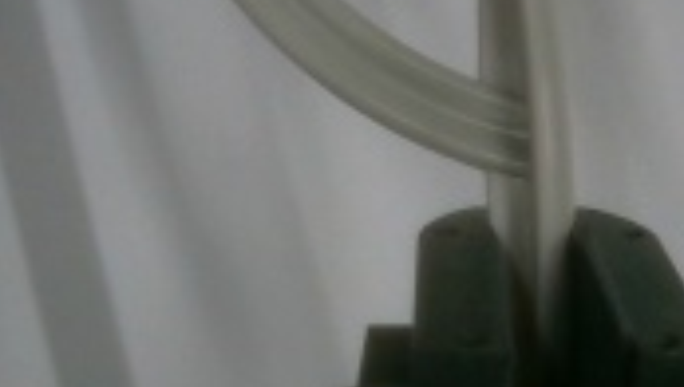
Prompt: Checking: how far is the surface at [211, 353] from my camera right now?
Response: 16.1 cm

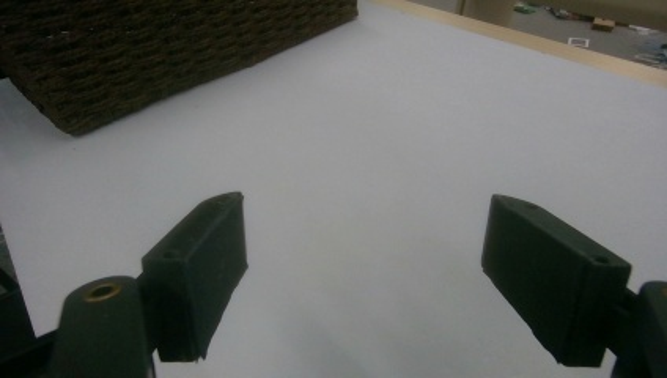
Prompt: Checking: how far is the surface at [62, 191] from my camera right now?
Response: 25.5 cm

